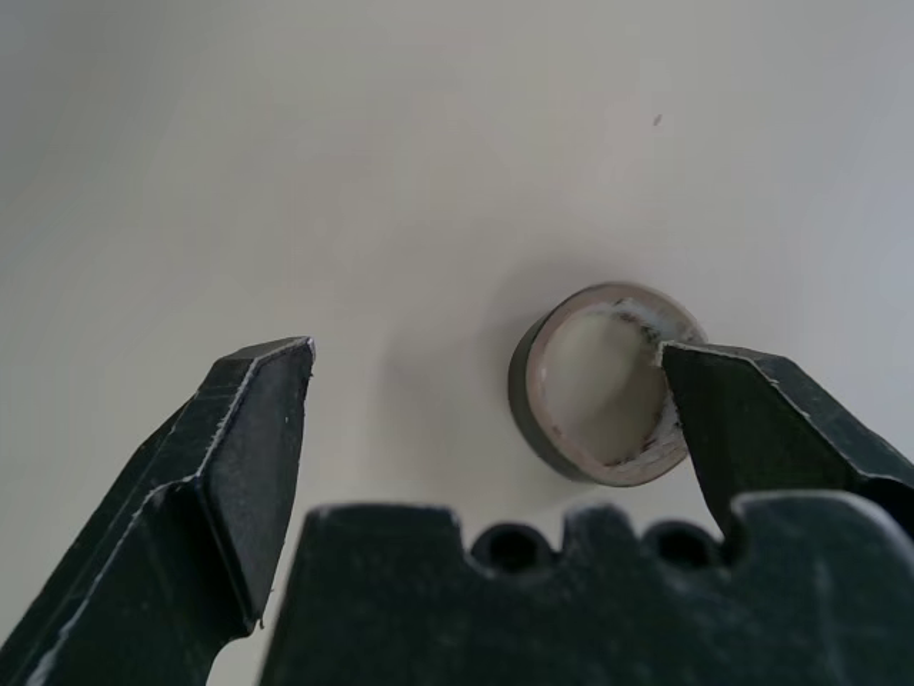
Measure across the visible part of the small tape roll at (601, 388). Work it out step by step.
Physical span ≈ 4.7 cm
Edges: (587, 480), (617, 284)
Span in pixels = √((617 − 587)² + (480 − 284)²) = 198 px
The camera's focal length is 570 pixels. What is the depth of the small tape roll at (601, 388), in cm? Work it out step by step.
Depth = focal length × physical span / span in pixels = 570 × 4.7 / 198 = 13.5 cm
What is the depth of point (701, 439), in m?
0.09
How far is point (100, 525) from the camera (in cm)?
5.4
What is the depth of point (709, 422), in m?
0.09
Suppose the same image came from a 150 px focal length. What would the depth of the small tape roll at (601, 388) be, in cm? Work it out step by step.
Depth = focal length × physical span / span in pixels = 150 × 4.7 / 198 = 3.6 cm
